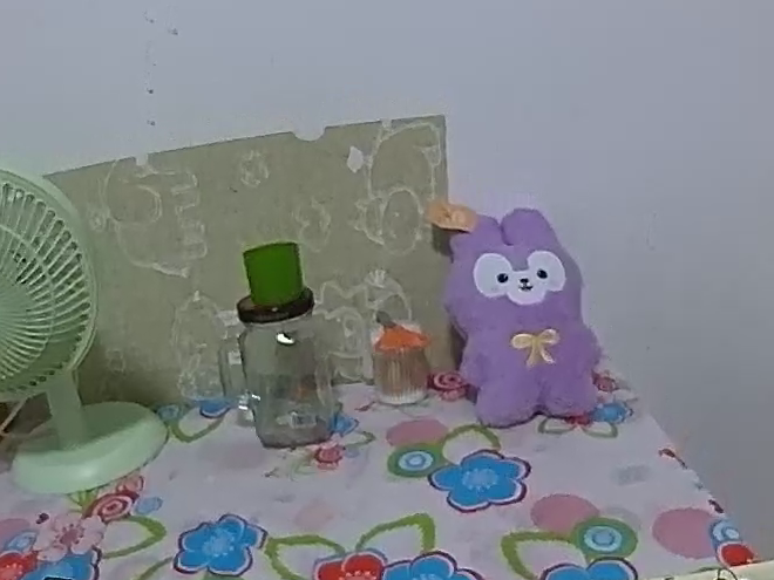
(1) Compared with the spot now at the image centre, does the fluffy purple plush rabbit slip out of the picture earlier or later when the camera turns left?
Solution: Earlier
(2) Is the mint-green desk fan's center x pixel coordinate greater than the fluffy purple plush rabbit's?
Solution: No
(3) Relative to the mint-green desk fan, is the camera's pointing error a rightward one?
Solution: Yes
